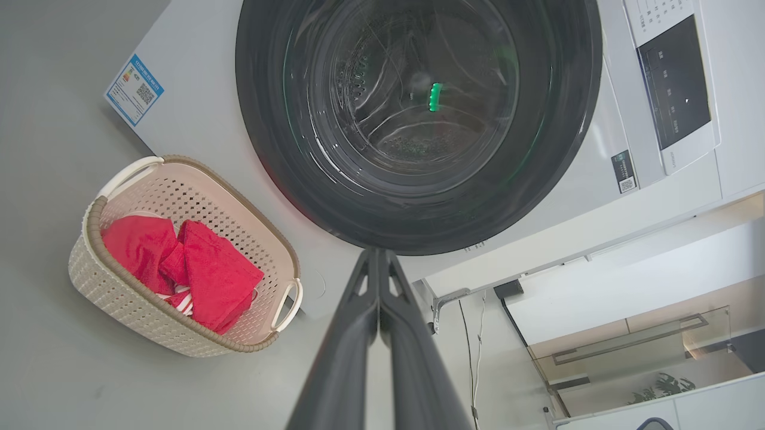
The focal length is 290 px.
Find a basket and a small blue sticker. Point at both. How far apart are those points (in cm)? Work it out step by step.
Basket: pixel (168, 187), depth ≈ 42.6 cm
Small blue sticker: pixel (136, 90), depth ≈ 45.4 cm
Offset across the image ≈ 18.1 cm
Depth offset = 45.4 − 42.6 = 2.8 cm
Total distance = √(offset across the image² + depth offset²) = √(18.1² + 2.8²) = 18.3 cm
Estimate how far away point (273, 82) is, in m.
0.410
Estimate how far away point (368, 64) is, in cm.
42.6
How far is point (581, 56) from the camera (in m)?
0.342
